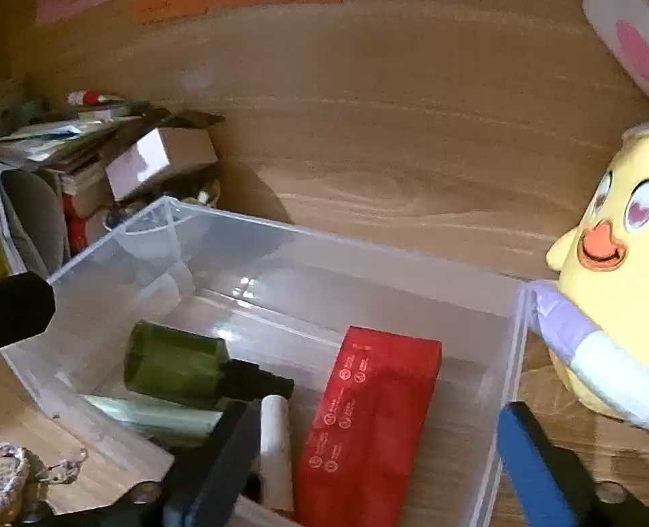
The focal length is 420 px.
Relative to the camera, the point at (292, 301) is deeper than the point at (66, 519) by 221 mm.
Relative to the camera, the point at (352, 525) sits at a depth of 162 mm.
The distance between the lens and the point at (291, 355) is 266 mm.
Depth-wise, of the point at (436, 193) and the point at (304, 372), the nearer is the point at (304, 372).
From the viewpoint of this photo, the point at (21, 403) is 232 mm away.
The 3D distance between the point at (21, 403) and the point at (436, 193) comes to 356 mm.
